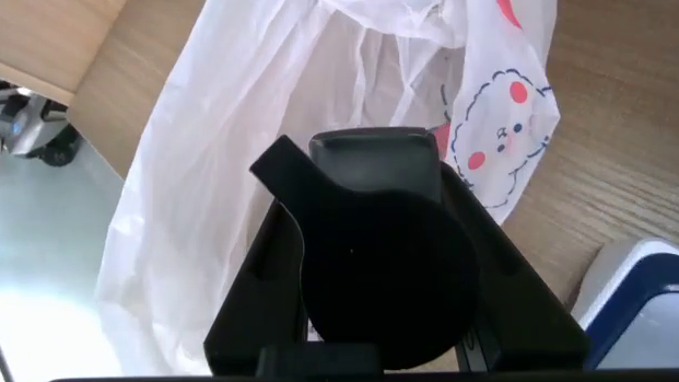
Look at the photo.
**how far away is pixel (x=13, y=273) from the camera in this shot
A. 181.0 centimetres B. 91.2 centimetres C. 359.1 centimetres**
A

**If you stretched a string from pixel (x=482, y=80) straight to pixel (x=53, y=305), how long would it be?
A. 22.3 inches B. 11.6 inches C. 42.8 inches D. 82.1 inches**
D

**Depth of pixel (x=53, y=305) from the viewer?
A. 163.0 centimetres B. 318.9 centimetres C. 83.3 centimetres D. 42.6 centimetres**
A

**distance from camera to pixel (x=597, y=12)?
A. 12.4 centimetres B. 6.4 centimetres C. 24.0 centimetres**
C

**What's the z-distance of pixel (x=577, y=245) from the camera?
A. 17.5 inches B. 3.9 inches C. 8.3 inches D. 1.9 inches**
C

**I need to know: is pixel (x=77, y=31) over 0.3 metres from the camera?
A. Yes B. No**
A

